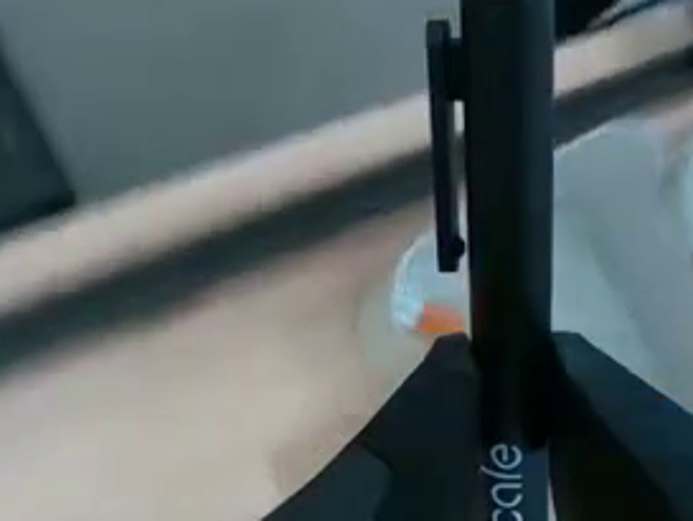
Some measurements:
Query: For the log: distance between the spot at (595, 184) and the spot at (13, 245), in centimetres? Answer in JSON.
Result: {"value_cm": 24.4}
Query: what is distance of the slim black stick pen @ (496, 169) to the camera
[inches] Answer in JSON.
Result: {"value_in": 3.5}
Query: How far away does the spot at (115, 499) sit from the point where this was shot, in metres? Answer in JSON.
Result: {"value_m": 0.321}
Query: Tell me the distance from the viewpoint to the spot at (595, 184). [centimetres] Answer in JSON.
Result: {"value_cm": 36.7}
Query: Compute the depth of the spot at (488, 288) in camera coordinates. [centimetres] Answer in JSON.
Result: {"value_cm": 9.3}
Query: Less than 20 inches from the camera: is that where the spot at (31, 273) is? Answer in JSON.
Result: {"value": true}
